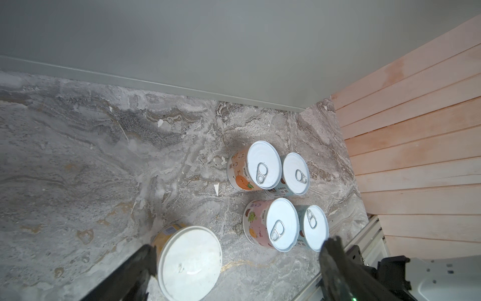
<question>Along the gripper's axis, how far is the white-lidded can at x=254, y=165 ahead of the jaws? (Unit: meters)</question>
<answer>0.167 m</answer>
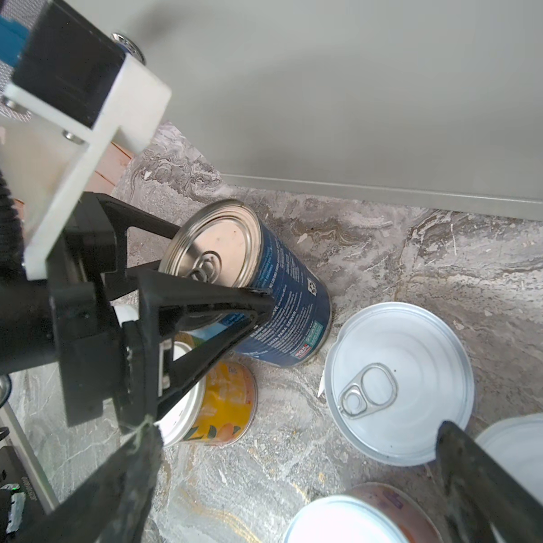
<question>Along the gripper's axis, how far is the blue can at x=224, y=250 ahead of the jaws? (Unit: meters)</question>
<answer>0.111 m</answer>
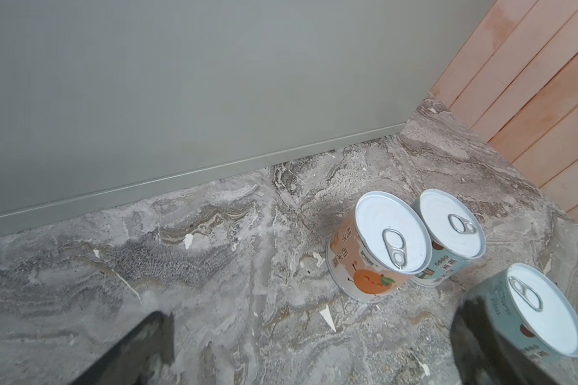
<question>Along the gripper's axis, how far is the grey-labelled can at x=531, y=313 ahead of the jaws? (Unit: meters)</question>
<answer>0.102 m</answer>
